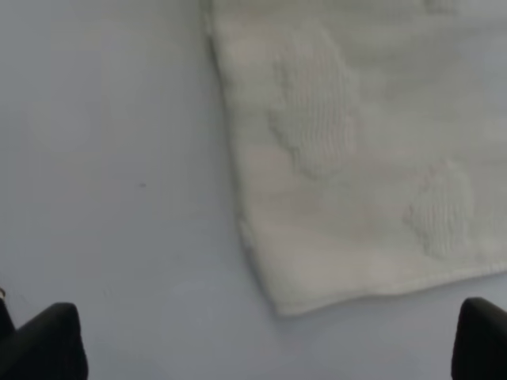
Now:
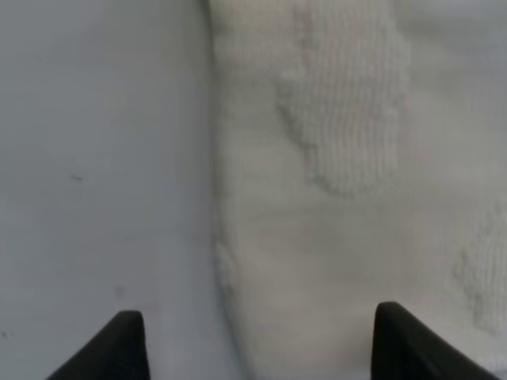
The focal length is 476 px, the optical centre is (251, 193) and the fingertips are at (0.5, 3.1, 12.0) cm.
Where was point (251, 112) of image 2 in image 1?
[252, 133]
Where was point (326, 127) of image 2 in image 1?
[304, 135]
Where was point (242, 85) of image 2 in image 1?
[245, 117]
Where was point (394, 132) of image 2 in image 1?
[351, 132]
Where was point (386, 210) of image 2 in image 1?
[351, 184]
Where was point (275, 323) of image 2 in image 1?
[284, 266]
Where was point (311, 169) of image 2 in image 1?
[296, 163]
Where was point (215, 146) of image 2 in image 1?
[230, 156]
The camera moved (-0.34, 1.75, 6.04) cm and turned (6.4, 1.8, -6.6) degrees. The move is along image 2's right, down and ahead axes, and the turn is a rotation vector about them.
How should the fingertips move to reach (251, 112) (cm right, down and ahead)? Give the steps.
Match in image 1: (252, 133)
Lens distortion: small
With the camera's turn undone = (252, 133) rotated by (-6.4, -1.8, 6.6) degrees = (241, 186)
Parallax in y = 186 - 112 = 74 px
Pixels from centre = 186 - 193 = -7 px
Depth = (focal length · move down - pixels from centre · move ahead) / parallax = (476 · 1.75 - (-7) · 6.04) / 74 = (833 - (-42.28)) / 74 = 875.28 / 74 = 11.8 cm
Right of the camera = (x - centre x) · depth / focal length = (251 - 251) · 11.8 / 476 = 0.0 cm
Down from the camera = (y - centre y) · depth / focal length = (112 - 193) · 11.8 / 476 = -2.0 cm
From the fingertips = (right, down, depth) - fingertips = (0.0, -2.0, 11.8) - (0.5, 3.1, 12.0) = (-0.5, -5.1, -0.2) cm
Would the fingertips close on that exact spot? no
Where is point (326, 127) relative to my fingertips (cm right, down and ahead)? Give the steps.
Match in image 1: (304, 135)
Lens distortion: small
With the camera's turn undone = (304, 135) rotated by (-6.4, -1.8, 6.6) degrees = (292, 194)
Parallax in y = 194 - 127 = 67 px
Pixels from centre = 194 - 193 = 1 px
Depth = (focal length · move down - pixels from centre · move ahead) / parallax = (476 · 1.75 - 1 · 6.04) / 67 = (833 - 6.04) / 67 = 826.96 / 67 = 12.3 cm
Right of the camera = (x - centre x) · depth / focal length = (326 - 251) · 12.3 / 476 = 1.9 cm
Down from the camera = (y - centre y) · depth / focal length = (127 - 193) · 12.3 / 476 = -1.7 cm
From the fingertips = (right, down, depth) - fingertips = (1.9, -1.7, 12.3) - (0.5, 3.1, 12.0) = (1.4, -4.8, 0.3) cm
Would the fingertips close on that exact spot? no
